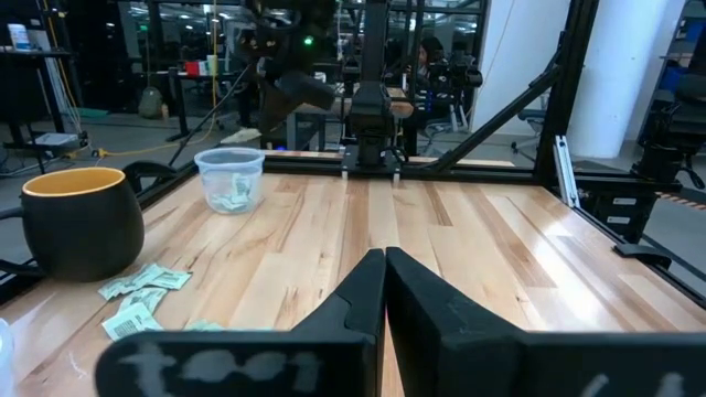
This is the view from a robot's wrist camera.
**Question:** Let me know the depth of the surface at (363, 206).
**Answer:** 62.5 centimeters

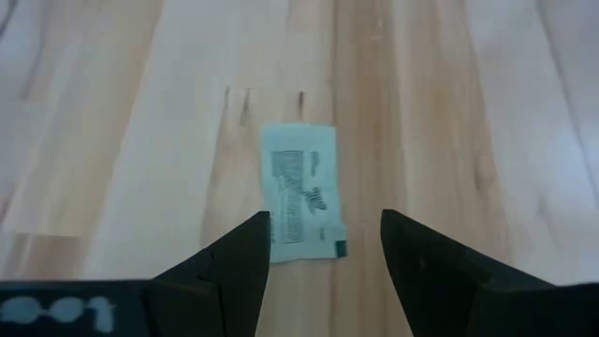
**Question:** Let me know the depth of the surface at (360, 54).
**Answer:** 16.3 centimeters

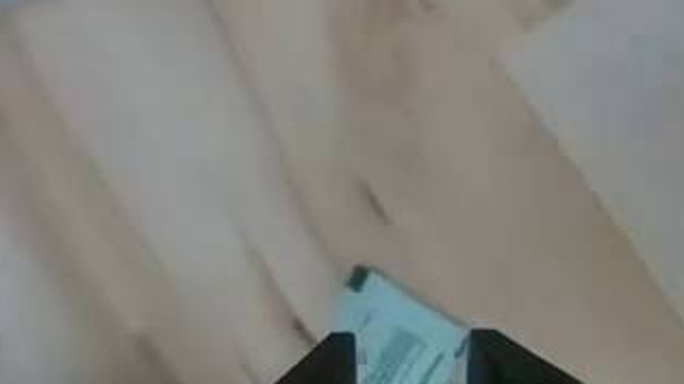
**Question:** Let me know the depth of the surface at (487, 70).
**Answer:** 16.3 centimeters

